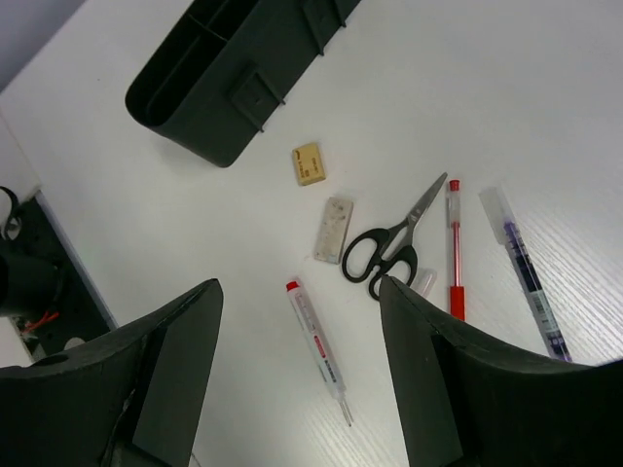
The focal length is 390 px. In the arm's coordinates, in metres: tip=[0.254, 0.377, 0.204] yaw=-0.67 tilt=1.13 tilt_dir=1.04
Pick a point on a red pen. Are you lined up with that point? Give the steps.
Red pen: pixel (458, 292)
Spot straight below the gripper: (368, 307)
Gap right in the image: about 0.069 m
Gap up in the image: about 0.009 m
Image right, in the arm's axes = (cos(yaw), sin(yaw)) = (cos(-0.67), sin(-0.67)) = (0.784, -0.621)
Image up, in the arm's axes = (-sin(yaw), cos(yaw)) = (0.621, 0.784)
Move = gap right * image right + gap up * image up = 0.069 * (0.784, -0.621) + 0.009 * (0.621, 0.784) = (0.060, -0.036) m
Goal = tip + move = (0.254, 0.377) + (0.060, -0.036) = (0.314, 0.341) m
Distance to move = sqrt(0.060^2 + (-0.036)^2) = 0.070 m
Lined up (within 0.02 m)? 0.070 >= 0.02, so no
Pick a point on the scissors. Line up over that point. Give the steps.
Scissors: pixel (405, 253)
Spot straight below the gripper: (368, 307)
Gap right in the image: about 0.033 m
Gap up in the image: about 0.041 m
Image right, in the arm's axes = (cos(yaw), sin(yaw)) = (cos(-0.67), sin(-0.67)) = (0.784, -0.621)
Image up, in the arm's axes = (-sin(yaw), cos(yaw)) = (0.621, 0.784)
Move = gap right * image right + gap up * image up = 0.033 * (0.784, -0.621) + 0.041 * (0.621, 0.784) = (0.051, 0.012) m
Goal = tip + move = (0.254, 0.377) + (0.051, 0.012) = (0.305, 0.389) m
Distance to move = sqrt(0.051^2 + 0.012^2) = 0.052 m
Lined up before the move (within 0.02 m)? 0.052 >= 0.02, so no
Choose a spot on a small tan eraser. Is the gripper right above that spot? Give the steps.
Small tan eraser: pixel (308, 161)
Spot straight below the gripper: (368, 307)
Gap right in the image: about -0.044 m
Gap up in the image: about 0.126 m
Image right, in the arm's axes = (cos(yaw), sin(yaw)) = (cos(-0.67), sin(-0.67)) = (0.784, -0.621)
Image up, in the arm's axes = (-sin(yaw), cos(yaw)) = (0.621, 0.784)
Move = gap right * image right + gap up * image up = -0.044 * (0.784, -0.621) + 0.126 * (0.621, 0.784) = (0.044, 0.126) m
Goal = tip + move = (0.254, 0.377) + (0.044, 0.126) = (0.298, 0.503) m
Distance to move = sqrt(0.044^2 + 0.126^2) = 0.133 m
Lined up (within 0.02 m)? 0.133 >= 0.02, so no
